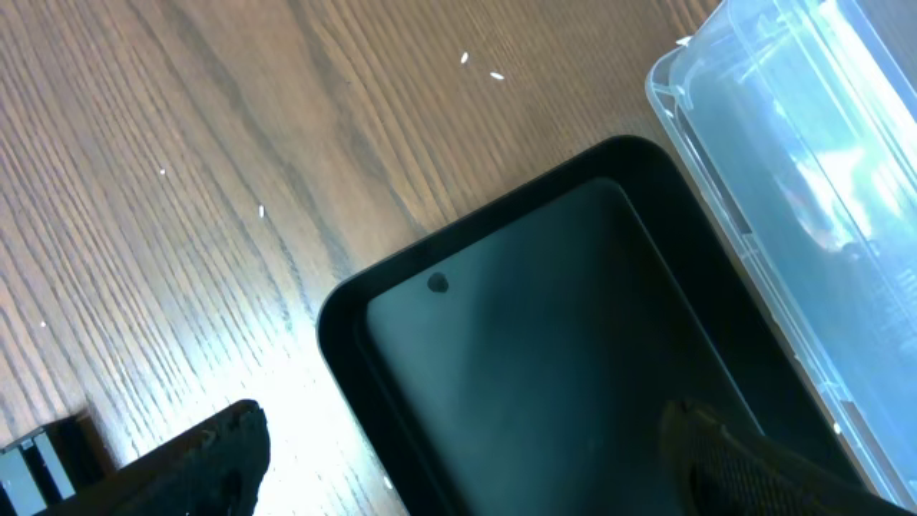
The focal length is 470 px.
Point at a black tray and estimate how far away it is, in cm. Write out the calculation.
Pixel: (513, 341)
Edges: (399, 491), (751, 302)
Span in pixels = √((751 - 399)² + (491 - 302)²) = 400 px
Physical span ≈ 19.7 cm
Distance from the camera = focal length · physical span / span in pixels = 470 · 19.7 / 400 = 23.1 cm
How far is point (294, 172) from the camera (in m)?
0.26
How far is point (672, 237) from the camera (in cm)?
25.0
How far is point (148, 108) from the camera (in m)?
0.26
